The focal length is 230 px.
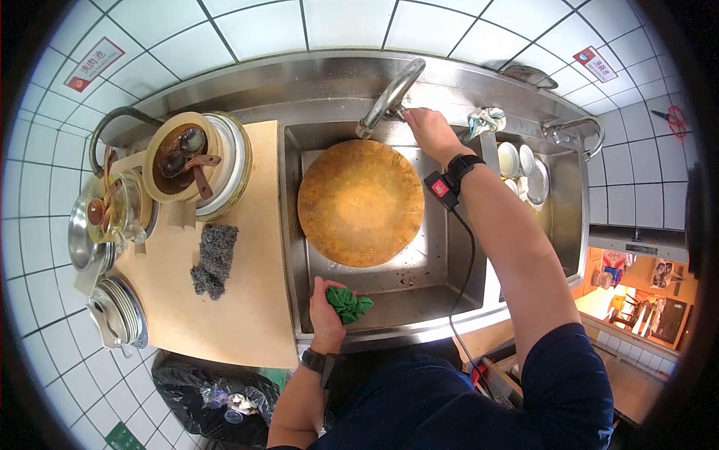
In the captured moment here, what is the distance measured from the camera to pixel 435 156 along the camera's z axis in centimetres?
38.2

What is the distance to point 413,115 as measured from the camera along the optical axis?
39.7cm

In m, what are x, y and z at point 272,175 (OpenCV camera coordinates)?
(-0.170, -0.096, 0.459)

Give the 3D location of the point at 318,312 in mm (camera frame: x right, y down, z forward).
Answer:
(-63, 166, 392)

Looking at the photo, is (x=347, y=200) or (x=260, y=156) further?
(x=347, y=200)

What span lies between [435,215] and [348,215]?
0.328 metres

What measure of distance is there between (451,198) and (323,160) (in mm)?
390

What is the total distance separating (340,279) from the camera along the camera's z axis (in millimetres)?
751

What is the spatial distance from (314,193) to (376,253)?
0.791 feet

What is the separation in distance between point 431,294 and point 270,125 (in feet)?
2.361

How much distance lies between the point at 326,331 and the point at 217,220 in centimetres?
32.4

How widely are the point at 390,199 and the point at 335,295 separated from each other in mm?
342

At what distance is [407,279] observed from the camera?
29.72 inches

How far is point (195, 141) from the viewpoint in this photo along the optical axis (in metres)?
0.352

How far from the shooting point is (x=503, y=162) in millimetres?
606

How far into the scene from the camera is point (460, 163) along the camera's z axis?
1.102ft

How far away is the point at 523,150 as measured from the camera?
24.70 inches

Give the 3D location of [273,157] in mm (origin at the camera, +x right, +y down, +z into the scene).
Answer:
(-171, -134, 459)

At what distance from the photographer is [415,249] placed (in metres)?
0.771
